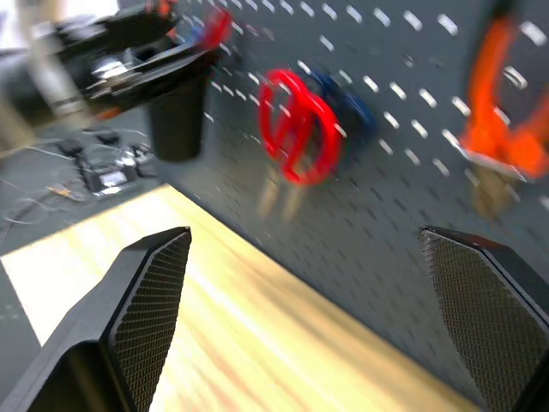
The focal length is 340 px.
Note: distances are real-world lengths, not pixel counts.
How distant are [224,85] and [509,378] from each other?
14.50 inches

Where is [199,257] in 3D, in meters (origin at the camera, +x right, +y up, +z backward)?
(-0.104, -0.077, -0.498)

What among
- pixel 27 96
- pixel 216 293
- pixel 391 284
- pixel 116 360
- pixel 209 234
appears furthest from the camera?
pixel 209 234

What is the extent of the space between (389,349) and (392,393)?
47 millimetres

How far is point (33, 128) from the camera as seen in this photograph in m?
0.222

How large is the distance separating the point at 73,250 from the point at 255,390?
0.366 metres

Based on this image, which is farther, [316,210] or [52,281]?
[52,281]

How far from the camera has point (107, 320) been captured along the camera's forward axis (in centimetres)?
6.1

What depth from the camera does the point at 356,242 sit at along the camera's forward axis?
34.0 centimetres

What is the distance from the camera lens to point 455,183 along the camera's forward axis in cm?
23.6

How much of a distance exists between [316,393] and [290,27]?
343 millimetres

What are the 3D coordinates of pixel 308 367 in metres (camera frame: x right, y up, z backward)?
(0.041, -0.173, -0.359)

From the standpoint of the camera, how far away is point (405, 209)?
0.278 meters

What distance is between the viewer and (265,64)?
1.042 ft

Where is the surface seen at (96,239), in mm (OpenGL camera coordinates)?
(-281, -55, -544)

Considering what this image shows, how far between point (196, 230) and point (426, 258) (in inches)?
18.79

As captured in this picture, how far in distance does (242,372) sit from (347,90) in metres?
0.297

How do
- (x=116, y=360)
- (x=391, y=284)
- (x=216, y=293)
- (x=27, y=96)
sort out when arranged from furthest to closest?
(x=216, y=293), (x=391, y=284), (x=27, y=96), (x=116, y=360)

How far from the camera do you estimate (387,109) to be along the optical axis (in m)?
0.246

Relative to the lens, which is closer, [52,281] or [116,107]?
[116,107]

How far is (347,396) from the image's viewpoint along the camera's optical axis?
33.5 cm

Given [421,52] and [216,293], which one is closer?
[421,52]

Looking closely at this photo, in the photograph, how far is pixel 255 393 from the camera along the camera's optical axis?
339 mm
